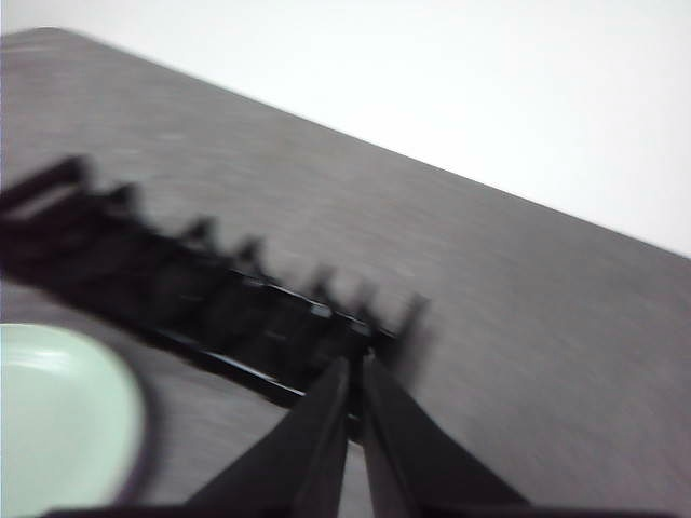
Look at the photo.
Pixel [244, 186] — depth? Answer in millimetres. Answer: 653 millimeters.
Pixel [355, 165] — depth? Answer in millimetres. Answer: 754 millimeters.
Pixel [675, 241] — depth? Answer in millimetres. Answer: 734 millimeters.
